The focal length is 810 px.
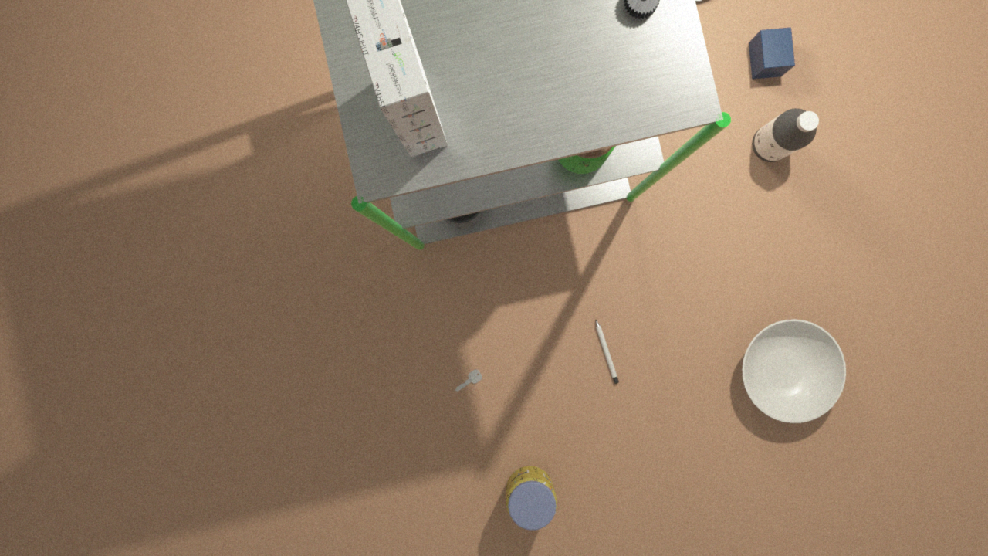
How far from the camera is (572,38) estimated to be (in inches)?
33.21

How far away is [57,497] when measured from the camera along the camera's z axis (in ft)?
4.75

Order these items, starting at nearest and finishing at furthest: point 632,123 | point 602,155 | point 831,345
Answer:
point 632,123 → point 602,155 → point 831,345

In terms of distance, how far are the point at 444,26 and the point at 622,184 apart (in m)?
0.67

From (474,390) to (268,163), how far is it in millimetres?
549

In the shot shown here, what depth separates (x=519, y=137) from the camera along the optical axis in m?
0.84

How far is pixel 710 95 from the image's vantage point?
2.756 feet

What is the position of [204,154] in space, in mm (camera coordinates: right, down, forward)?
(-522, -223, 1463)

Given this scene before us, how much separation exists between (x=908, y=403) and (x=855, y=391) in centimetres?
9.5

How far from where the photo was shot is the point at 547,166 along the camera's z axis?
1142 millimetres

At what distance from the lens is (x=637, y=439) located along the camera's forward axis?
1.44 meters

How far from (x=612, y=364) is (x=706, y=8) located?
0.66 m

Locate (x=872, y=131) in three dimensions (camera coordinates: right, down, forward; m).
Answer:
(0.675, -0.261, 1.450)

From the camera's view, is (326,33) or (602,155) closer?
(326,33)

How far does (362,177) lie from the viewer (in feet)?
2.76

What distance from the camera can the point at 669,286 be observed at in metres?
1.45
